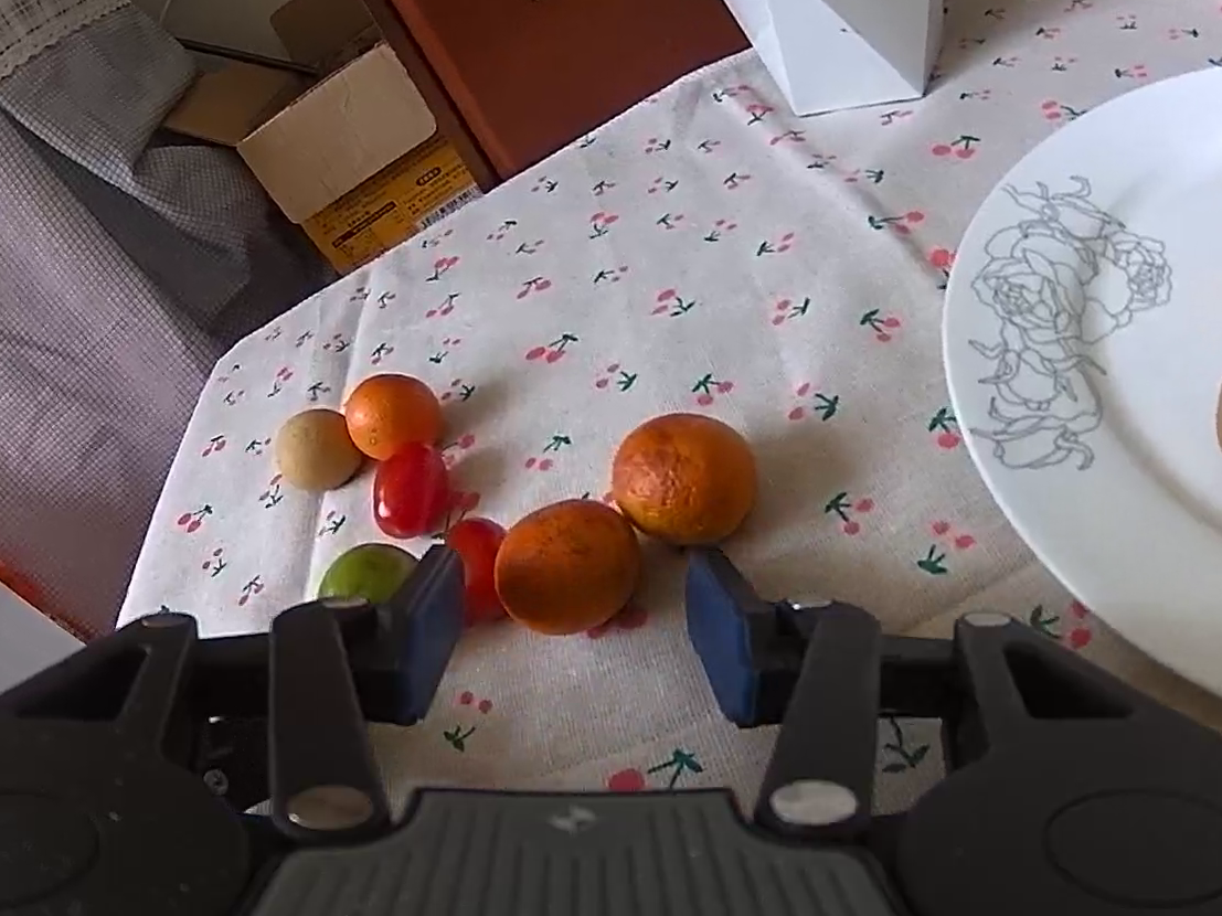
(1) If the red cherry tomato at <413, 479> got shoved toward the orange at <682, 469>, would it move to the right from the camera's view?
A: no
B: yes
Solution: B
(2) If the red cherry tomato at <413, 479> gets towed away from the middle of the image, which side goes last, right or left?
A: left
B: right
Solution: B
